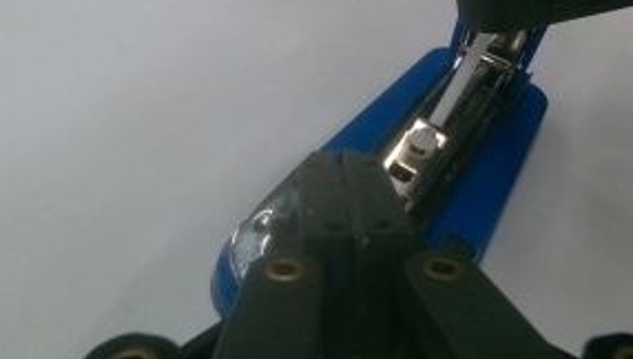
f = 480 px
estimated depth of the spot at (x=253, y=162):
155 mm
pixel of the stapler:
(x=472, y=173)
